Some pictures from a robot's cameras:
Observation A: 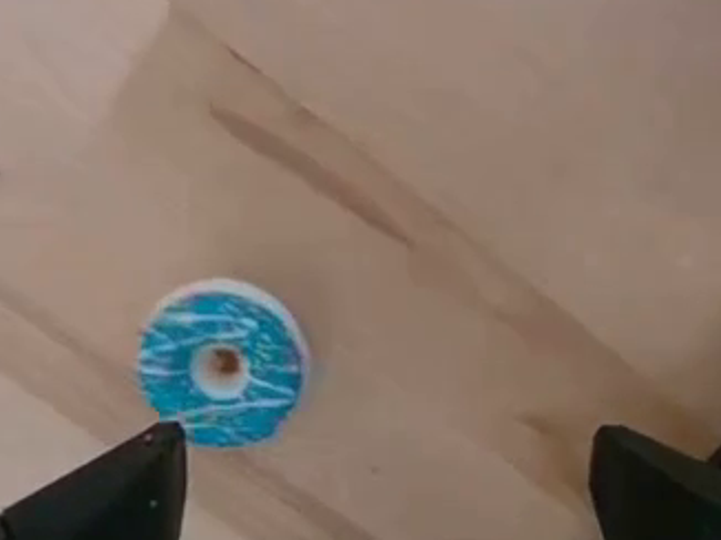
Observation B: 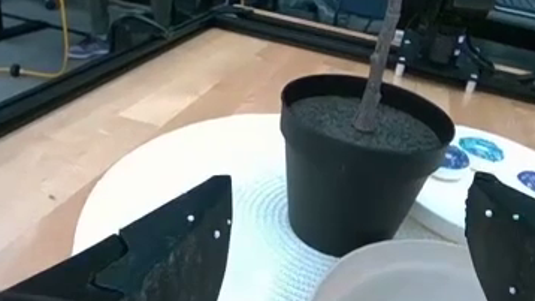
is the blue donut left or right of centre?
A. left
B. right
B
